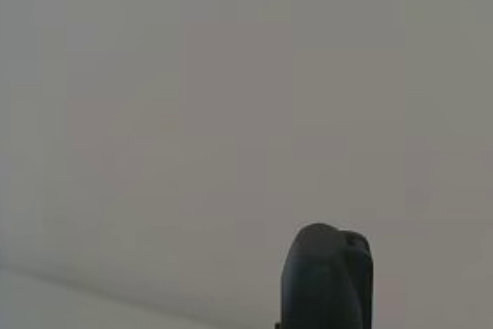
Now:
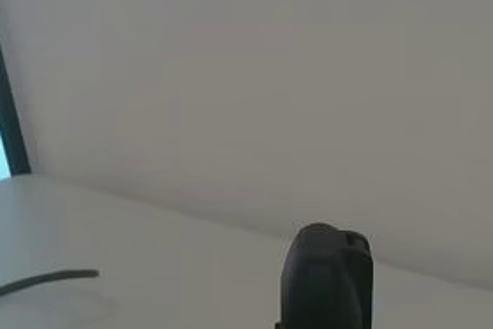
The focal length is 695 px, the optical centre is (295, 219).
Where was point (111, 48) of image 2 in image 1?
[66, 147]
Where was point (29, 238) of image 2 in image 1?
out of view
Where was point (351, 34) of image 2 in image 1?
[294, 143]
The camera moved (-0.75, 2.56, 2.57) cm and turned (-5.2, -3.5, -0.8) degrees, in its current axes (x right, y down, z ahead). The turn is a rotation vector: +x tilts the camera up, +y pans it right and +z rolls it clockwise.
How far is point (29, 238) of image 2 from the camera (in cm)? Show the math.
In image 1: out of view, so can't triangulate
Estimated depth ≈ 58.3 cm
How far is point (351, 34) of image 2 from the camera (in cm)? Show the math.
In image 1: (294, 143)
Lens distortion: small
With the camera's turn undone = (294, 143) rotated by (5.2, 3.5, 0.8) degrees = (338, 78)
Disparity in y = 78 − 34 = 44 px
Pixels from centre = 78 − 219 = -141 px
Depth = (focal length × move down − pixels from centre × move ahead) ÷ disparity = (695 × 2.56 − (-141) × 2.57) ÷ 44 = (1779.2 − (-362.37)) ÷ 44 = 2141.57 ÷ 44 = 48.7 cm
